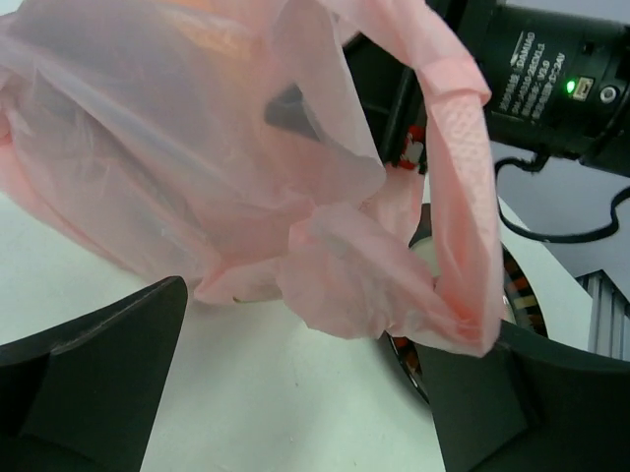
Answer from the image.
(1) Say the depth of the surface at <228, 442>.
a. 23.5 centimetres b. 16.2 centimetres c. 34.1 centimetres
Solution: a. 23.5 centimetres
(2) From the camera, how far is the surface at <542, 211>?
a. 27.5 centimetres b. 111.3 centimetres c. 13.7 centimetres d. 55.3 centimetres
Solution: d. 55.3 centimetres
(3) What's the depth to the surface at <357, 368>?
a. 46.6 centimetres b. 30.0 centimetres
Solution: b. 30.0 centimetres
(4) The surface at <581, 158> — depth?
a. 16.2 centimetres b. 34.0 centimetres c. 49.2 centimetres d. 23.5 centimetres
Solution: a. 16.2 centimetres
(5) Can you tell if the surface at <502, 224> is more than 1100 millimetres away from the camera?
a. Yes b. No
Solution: b. No
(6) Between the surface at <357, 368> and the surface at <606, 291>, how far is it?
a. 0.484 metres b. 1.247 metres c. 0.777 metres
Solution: a. 0.484 metres
